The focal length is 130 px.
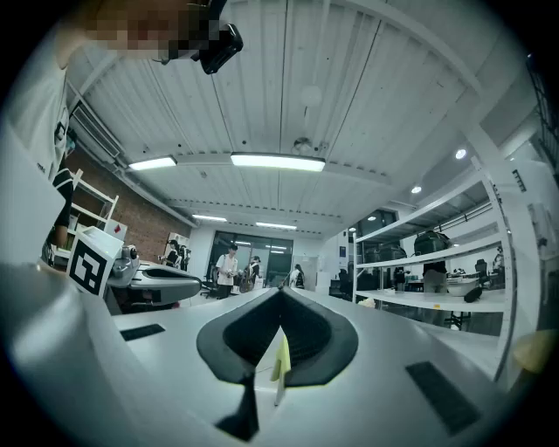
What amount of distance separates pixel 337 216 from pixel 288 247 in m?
2.365

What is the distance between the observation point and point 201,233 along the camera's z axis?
5052mm

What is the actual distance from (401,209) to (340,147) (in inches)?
282.95

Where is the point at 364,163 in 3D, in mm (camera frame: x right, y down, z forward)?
(1309, -926, 1755)

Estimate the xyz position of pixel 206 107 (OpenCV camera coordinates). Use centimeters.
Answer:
(-88.1, -138.8, 116.8)

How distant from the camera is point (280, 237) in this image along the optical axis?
531.7cm

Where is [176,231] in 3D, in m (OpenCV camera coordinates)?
(-4.007, 0.327, 4.398)

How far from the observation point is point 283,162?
1.540 meters

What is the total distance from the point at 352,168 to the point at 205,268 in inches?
219.32

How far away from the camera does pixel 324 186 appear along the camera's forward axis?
97.32 inches

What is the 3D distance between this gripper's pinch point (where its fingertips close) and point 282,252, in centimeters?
522.1

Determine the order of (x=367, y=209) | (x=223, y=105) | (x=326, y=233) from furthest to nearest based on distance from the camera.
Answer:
(x=326, y=233) → (x=367, y=209) → (x=223, y=105)

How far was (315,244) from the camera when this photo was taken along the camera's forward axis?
5.235m

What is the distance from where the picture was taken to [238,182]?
2685 millimetres

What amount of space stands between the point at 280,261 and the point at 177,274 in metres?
5.102

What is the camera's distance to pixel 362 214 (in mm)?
2908

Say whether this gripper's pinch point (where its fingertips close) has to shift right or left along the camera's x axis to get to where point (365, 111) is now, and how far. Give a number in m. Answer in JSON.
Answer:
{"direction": "right", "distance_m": 0.938}

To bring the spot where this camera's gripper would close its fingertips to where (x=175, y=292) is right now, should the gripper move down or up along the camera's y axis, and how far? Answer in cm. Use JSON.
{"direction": "down", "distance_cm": 5.0}

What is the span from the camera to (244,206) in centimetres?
374.2

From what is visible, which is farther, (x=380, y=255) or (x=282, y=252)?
(x=282, y=252)

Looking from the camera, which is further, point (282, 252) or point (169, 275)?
point (282, 252)

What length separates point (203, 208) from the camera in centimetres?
371.0

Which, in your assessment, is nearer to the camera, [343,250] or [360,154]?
[360,154]

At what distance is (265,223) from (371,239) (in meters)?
2.802

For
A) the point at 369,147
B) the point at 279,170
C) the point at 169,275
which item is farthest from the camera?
the point at 279,170

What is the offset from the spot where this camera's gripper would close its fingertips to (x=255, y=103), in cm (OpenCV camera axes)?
(-26.4, -137.3, 104.7)

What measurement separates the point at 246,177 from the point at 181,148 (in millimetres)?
1308
